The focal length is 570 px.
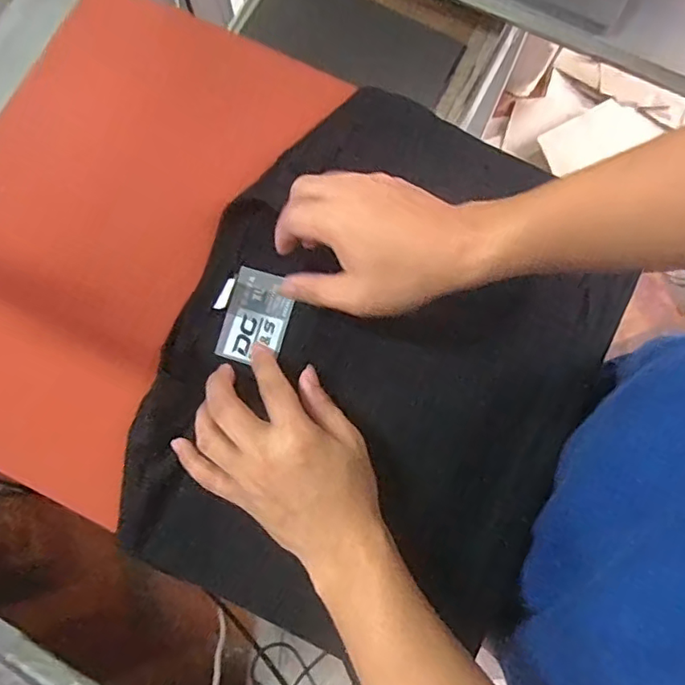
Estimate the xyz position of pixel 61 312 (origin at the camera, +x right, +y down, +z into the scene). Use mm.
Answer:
(-222, -24, 452)

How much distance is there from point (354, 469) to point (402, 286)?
0.12 m

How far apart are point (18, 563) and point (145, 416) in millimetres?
1083

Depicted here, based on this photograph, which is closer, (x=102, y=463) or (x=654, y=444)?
(x=654, y=444)

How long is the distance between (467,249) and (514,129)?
1.39 m

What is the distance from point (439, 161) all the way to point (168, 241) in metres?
0.23

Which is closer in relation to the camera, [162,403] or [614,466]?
[614,466]

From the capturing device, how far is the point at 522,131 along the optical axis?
1.57 metres

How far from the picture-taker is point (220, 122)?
490mm

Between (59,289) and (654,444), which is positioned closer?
(654,444)

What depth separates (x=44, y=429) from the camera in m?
0.43

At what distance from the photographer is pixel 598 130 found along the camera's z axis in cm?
137.8

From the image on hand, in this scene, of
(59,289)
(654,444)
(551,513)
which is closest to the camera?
(654,444)

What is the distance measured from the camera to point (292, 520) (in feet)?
1.20

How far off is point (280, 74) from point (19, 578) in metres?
1.23

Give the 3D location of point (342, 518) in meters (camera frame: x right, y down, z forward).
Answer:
(0.000, 0.109, 0.355)

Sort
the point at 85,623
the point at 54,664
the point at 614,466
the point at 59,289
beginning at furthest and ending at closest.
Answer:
1. the point at 85,623
2. the point at 54,664
3. the point at 59,289
4. the point at 614,466

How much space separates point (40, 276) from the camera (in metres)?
0.46

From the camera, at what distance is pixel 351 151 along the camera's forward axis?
1.535 feet

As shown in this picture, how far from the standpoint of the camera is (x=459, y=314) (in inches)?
17.31

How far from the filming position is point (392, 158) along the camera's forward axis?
47.0 cm

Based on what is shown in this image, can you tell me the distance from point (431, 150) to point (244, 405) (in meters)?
0.26

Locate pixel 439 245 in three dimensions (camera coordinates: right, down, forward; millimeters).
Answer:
(58, -58, 344)
